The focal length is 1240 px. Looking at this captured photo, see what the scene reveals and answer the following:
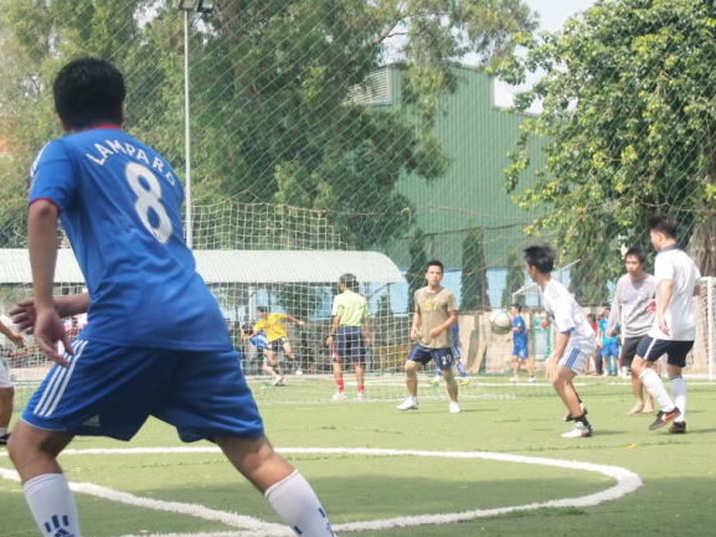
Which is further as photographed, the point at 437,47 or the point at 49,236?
the point at 437,47

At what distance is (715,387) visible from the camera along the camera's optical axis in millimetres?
20543

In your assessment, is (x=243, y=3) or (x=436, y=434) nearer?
(x=436, y=434)

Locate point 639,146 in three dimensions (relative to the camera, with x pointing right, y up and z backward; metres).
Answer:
(6.03, 2.60, -26.41)

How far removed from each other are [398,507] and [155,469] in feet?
8.99

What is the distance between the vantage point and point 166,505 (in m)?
6.76

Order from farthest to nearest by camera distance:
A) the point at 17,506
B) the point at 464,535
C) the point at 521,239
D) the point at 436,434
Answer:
the point at 521,239, the point at 436,434, the point at 17,506, the point at 464,535

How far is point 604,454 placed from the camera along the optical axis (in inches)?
370

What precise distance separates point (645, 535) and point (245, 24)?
68.7 ft

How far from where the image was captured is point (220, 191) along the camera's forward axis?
26307 mm

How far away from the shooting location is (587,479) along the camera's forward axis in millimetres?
7721

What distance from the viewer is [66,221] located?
164 inches

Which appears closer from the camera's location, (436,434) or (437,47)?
(436,434)

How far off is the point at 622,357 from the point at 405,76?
15556 millimetres

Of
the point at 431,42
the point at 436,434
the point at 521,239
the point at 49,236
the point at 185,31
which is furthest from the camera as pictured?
the point at 521,239

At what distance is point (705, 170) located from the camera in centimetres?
2705

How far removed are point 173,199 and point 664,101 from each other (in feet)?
75.9

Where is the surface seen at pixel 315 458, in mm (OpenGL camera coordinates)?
(-325, -1462, -9503)

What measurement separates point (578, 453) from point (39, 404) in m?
6.19

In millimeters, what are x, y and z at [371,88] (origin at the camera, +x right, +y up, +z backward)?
(297, 3891, -26845)

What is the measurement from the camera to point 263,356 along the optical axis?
1021 inches

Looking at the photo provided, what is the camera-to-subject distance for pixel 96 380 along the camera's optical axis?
158 inches

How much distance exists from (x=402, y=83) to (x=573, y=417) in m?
18.2
